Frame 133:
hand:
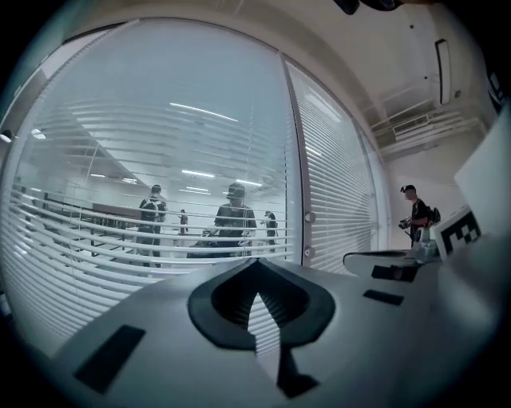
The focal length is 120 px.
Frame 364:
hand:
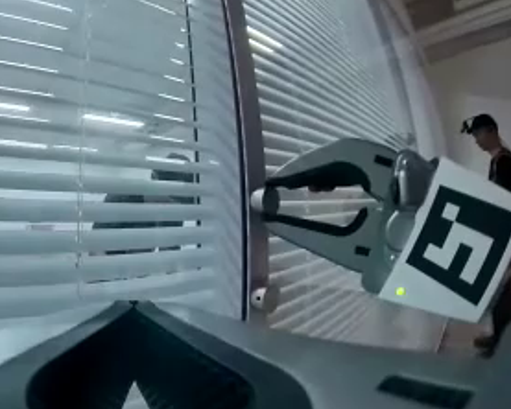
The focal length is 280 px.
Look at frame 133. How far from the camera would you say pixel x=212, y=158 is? Approximately 237 millimeters.
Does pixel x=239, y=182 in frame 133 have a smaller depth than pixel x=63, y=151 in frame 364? No.
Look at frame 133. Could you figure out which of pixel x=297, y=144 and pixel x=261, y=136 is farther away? Pixel x=297, y=144.
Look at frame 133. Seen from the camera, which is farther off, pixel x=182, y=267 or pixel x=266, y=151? Pixel x=266, y=151.
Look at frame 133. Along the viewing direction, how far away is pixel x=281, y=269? Approximately 82 millimeters.
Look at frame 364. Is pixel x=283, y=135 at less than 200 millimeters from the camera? No.
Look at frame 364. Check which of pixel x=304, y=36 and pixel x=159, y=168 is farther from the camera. Pixel x=304, y=36.
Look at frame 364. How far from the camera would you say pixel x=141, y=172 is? Approximately 212 millimeters.
